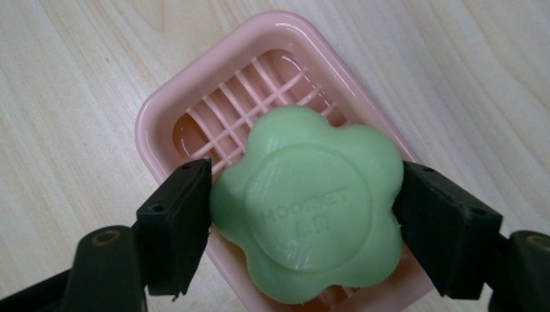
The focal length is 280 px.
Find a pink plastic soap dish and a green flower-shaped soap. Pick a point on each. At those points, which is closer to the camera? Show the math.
Pink plastic soap dish: at (274, 66), depth ≈ 12.0 cm
Green flower-shaped soap: at (302, 198), depth ≈ 8.5 cm
Compare the depths: 8.5 < 12.0
Closer to the camera: green flower-shaped soap
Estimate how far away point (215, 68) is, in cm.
11.0
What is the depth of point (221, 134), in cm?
12.5
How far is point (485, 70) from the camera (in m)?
0.131
